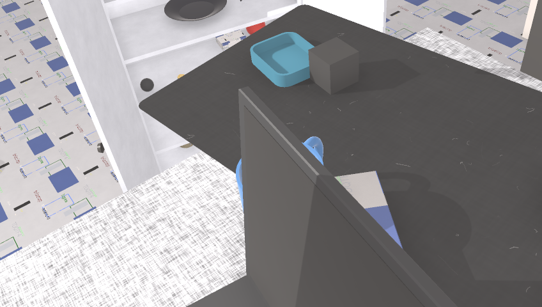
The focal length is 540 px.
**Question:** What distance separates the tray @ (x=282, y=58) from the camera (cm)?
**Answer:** around 78.7 cm

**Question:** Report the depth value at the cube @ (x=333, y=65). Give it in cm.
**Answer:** around 69.1 cm

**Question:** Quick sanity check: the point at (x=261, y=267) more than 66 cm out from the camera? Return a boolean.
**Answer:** false

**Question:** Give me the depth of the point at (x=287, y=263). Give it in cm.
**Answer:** around 40.0 cm

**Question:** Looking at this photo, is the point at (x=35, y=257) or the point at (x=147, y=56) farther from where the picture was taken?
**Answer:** the point at (x=147, y=56)

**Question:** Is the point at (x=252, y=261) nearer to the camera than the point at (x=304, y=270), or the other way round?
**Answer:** the point at (x=304, y=270)

